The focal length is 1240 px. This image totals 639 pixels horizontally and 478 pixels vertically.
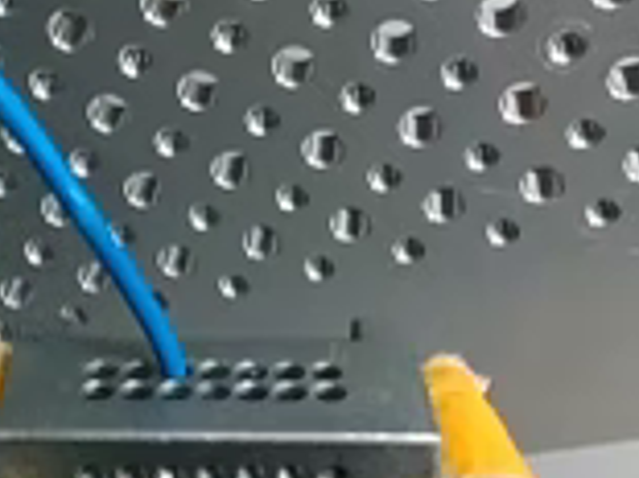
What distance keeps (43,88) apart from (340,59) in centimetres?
6.2

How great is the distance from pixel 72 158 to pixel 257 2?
5.5 cm

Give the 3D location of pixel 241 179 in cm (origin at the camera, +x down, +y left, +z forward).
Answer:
(-1.3, 1.7, 26.3)

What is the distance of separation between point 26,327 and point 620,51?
147 millimetres

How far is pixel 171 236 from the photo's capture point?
0.887 feet

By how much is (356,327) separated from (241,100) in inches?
2.50

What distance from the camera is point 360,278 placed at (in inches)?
10.86

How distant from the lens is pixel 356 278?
0.905 feet

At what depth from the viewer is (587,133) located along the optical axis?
253mm

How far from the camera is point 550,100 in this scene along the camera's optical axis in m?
0.246

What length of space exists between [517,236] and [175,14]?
87mm

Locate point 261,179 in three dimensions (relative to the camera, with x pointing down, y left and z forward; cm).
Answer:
(-1.3, 1.2, 26.0)

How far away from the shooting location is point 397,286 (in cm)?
27.6

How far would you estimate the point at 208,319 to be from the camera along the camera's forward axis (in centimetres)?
28.5

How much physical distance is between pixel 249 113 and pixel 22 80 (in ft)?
0.153

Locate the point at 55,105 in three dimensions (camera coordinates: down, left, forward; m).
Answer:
(-0.028, 0.054, 0.251)

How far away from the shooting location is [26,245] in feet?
0.900

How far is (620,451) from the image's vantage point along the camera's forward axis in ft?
1.017
